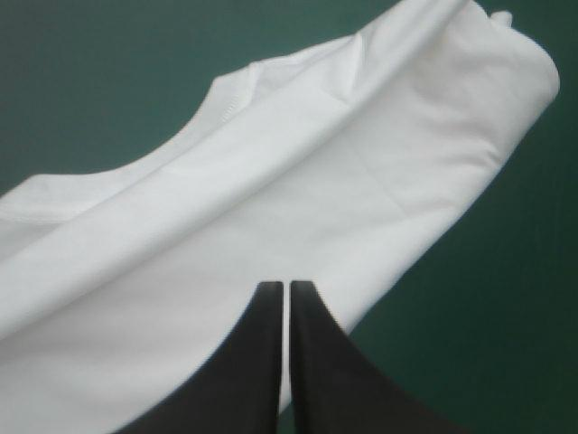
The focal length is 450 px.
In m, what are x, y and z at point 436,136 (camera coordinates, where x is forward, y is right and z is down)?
(0.322, 0.109, -0.042)

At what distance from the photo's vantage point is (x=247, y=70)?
0.294 meters

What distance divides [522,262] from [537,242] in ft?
0.076

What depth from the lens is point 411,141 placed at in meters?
0.316

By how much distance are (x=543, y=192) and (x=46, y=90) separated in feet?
1.163

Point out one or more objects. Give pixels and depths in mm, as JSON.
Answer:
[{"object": "T-shirt", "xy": [316, 181], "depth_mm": 289}]

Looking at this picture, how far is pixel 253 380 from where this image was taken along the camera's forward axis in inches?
2.85

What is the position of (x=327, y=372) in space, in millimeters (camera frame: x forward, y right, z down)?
(75, 7, 30)

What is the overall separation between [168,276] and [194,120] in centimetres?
9.5

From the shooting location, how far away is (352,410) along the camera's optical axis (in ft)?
0.208

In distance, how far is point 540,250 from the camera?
0.339m

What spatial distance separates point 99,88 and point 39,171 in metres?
0.059

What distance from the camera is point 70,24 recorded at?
265mm

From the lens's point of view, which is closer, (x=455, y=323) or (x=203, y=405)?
(x=203, y=405)

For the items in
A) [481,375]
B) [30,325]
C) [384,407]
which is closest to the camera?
[384,407]

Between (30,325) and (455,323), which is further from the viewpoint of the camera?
(455,323)

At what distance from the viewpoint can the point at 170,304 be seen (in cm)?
24.3

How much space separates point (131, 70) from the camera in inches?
10.63
